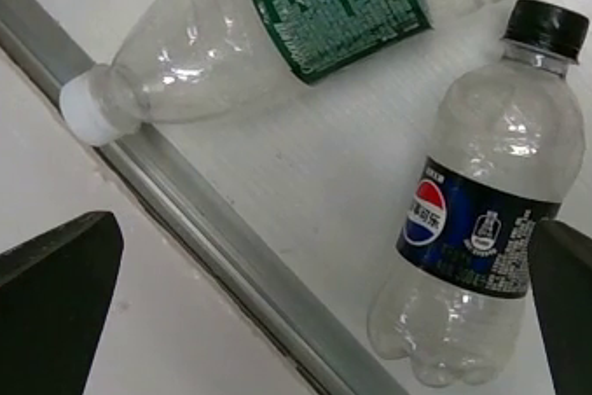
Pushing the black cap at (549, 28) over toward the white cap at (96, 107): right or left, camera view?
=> Left
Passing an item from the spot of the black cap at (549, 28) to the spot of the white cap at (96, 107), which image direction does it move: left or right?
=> Left
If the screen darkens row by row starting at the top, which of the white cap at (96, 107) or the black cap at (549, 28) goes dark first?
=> The black cap
